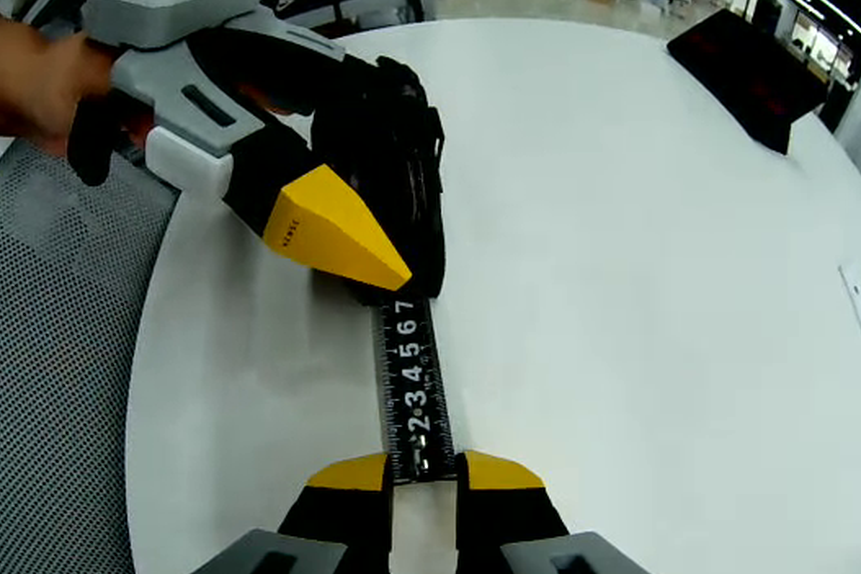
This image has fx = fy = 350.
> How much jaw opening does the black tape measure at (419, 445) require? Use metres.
0.021
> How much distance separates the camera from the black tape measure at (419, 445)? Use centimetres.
10.6
